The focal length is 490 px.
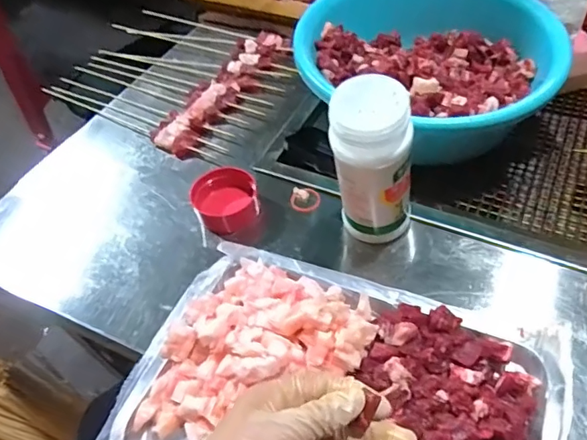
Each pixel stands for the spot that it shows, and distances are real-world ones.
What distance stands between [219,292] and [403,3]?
1.445 ft

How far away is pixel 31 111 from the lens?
1357 mm

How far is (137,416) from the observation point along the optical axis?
1.237ft

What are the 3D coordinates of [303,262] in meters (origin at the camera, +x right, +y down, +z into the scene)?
(0.010, 0.039, 0.453)

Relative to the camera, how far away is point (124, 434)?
0.373 meters

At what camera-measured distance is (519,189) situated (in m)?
0.634

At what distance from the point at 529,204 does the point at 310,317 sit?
0.393m

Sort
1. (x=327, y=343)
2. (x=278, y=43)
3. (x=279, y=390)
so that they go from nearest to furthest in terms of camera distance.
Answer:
(x=279, y=390)
(x=327, y=343)
(x=278, y=43)

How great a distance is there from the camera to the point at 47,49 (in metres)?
0.871

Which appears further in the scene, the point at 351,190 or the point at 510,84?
the point at 510,84

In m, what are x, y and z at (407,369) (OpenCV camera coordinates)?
(0.085, 0.112, 0.360)

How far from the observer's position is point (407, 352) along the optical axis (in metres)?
0.370

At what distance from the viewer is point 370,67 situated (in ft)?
1.832

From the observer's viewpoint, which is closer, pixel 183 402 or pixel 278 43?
pixel 183 402

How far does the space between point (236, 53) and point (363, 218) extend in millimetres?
357

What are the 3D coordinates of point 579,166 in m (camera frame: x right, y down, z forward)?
(0.398, -0.075, 0.645)

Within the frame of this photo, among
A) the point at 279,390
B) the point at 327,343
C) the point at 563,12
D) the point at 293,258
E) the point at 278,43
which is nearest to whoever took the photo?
the point at 279,390

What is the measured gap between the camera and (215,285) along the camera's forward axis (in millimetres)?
445

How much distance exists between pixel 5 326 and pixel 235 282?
0.902m

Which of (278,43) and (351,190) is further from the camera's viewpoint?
(278,43)

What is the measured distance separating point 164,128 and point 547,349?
18.48 inches

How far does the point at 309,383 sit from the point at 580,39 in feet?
1.707

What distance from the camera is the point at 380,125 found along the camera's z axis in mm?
352
